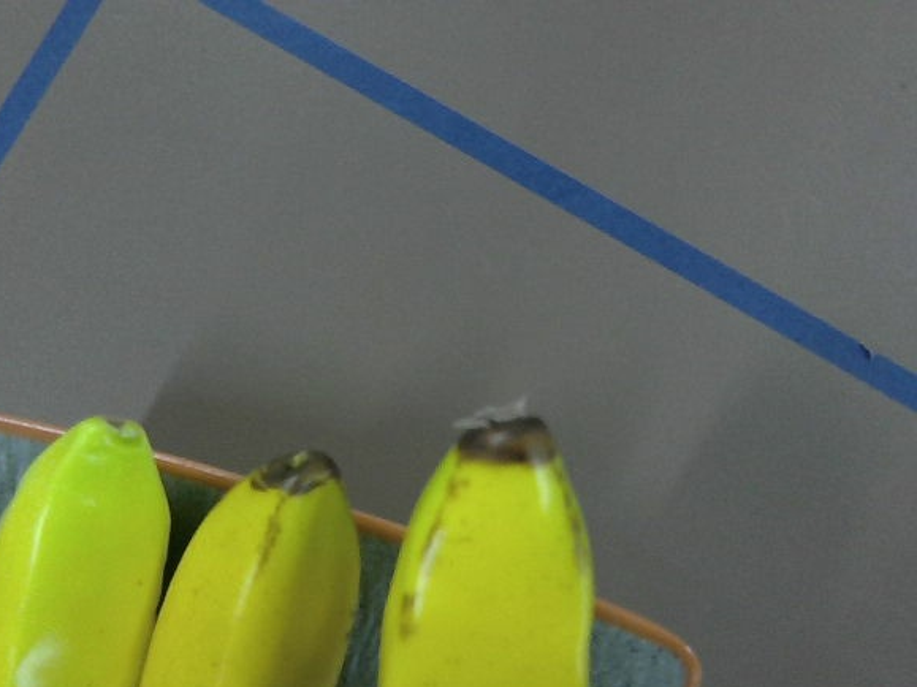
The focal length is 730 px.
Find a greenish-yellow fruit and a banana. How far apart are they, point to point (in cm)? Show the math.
Greenish-yellow fruit: at (260, 605), depth ≈ 13.8 cm
Banana: at (73, 565), depth ≈ 14.3 cm
Difference across the image ≈ 3.8 cm
Depth difference = 14.3 − 13.8 = 0.5 cm
Straight-line distance = √(difference across the image² + depth difference²) = √(3.8² + 0.5²) = 3.8 cm
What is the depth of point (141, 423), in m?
0.230
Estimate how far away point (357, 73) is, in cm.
23.3
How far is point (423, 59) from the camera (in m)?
0.233
